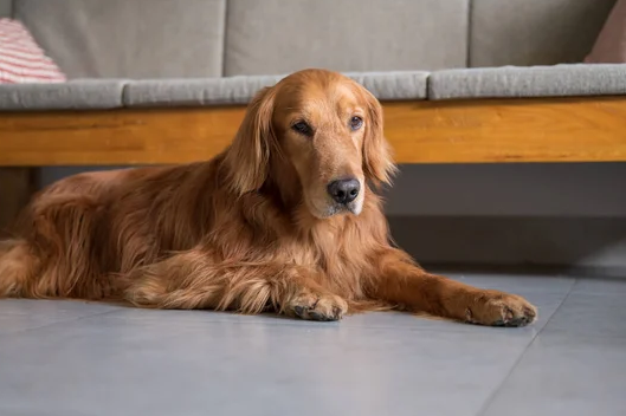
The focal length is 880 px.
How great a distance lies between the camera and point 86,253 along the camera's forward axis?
7.96 ft

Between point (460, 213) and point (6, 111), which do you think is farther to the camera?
point (460, 213)

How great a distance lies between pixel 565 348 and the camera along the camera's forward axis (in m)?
1.52

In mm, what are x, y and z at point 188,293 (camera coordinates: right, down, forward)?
(-290, 200, 2054)

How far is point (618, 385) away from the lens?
1236mm

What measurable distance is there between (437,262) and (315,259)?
145 cm

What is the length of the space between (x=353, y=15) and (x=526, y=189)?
999 mm

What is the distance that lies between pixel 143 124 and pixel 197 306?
2.84 feet

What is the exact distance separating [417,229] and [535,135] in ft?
3.87

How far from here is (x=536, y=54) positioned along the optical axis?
136 inches

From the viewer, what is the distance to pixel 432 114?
2.57 meters

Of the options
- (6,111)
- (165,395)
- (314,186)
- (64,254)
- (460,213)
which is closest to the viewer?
(165,395)

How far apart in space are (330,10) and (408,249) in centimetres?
105

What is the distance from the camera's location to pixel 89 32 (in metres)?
3.87

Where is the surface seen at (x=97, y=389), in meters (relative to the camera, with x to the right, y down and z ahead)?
(-0.29, 0.25, 1.20)

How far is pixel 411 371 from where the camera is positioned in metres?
1.34

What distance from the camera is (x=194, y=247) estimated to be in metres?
2.17

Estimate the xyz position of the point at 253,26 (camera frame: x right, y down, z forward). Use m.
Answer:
(-0.25, -0.77, 3.73)

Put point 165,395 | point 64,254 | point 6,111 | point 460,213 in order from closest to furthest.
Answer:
point 165,395 < point 64,254 < point 6,111 < point 460,213

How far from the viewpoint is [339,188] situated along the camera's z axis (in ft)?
6.22

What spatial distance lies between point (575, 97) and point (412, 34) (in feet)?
4.04

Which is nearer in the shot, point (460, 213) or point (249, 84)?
point (249, 84)
